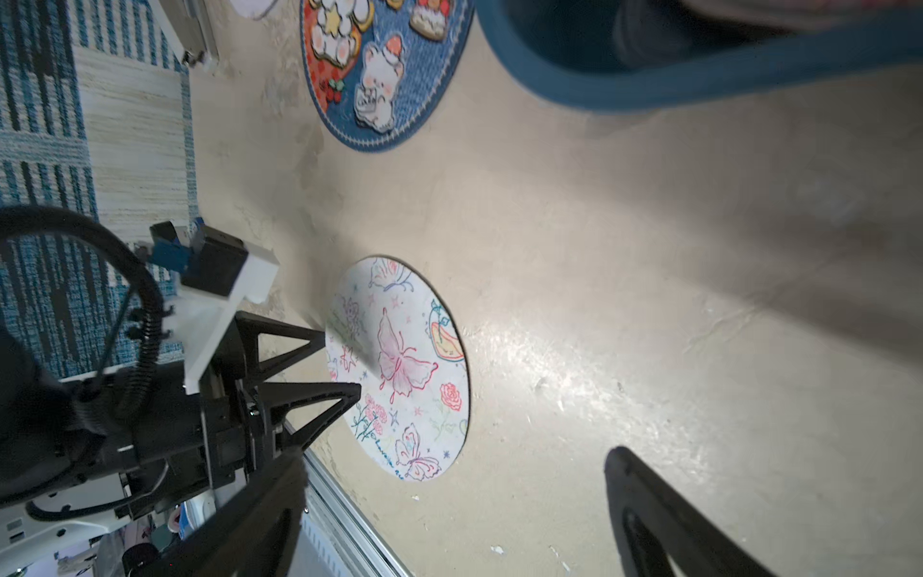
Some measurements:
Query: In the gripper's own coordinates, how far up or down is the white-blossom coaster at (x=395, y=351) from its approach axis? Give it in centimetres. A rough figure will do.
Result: 8 down
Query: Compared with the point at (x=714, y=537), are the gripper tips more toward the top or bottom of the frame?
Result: top
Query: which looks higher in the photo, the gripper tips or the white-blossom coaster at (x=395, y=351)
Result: the white-blossom coaster at (x=395, y=351)
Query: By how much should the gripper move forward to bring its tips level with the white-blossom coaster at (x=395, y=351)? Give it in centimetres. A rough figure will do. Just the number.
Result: 15
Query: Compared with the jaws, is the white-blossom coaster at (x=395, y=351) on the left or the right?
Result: left
